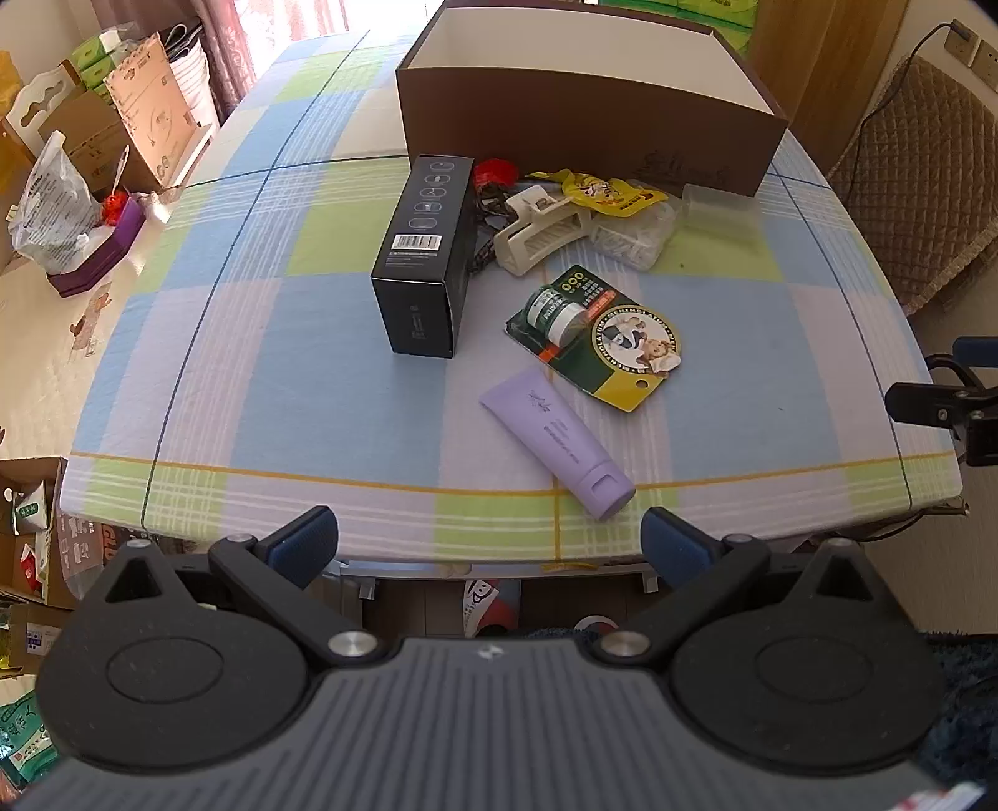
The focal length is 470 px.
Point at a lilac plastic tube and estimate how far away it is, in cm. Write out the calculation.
Location: (557, 441)
Endpoints: (541, 462), (583, 421)
Apparent size = √((583 - 541)² + (462 - 421)²) = 59 px
Physical size ≈ 3.5 cm
Depth = focal length · physical size / apparent size = 470 · 3.5 / 59 = 27.9 cm
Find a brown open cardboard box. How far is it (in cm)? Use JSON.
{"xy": [586, 118], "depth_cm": 33.4}
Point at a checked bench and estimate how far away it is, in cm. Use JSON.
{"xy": [262, 373], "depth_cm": 31.5}
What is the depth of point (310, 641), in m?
0.06
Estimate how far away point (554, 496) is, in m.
0.27
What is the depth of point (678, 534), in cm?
10.6
